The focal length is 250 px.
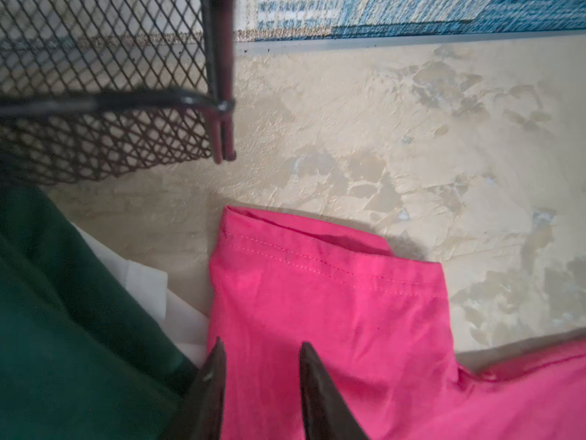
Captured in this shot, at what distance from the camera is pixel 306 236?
0.16 meters

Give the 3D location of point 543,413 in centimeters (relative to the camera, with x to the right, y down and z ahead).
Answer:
(16.4, 12.0, 19.0)

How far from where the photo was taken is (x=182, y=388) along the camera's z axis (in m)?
0.11

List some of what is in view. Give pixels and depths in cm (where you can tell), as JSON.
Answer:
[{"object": "dark green t-shirt", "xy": [19, 304], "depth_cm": 7.3}, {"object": "black mesh rack", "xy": [57, 95]}]

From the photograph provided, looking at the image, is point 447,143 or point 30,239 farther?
point 447,143

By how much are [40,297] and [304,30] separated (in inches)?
8.89

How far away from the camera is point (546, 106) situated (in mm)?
226

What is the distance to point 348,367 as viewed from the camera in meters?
0.16

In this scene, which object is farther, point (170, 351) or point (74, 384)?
point (170, 351)

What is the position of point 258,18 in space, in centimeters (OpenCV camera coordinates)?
(-2.7, -14.2, 18.0)

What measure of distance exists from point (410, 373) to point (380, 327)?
3.1cm

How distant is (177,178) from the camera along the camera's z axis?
153 millimetres

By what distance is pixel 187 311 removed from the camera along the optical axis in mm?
140

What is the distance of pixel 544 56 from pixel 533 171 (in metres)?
0.10

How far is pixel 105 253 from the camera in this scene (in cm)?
12.2

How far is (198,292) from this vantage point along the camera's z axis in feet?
0.49

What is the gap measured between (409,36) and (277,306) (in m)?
0.22

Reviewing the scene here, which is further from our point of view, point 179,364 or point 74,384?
point 179,364
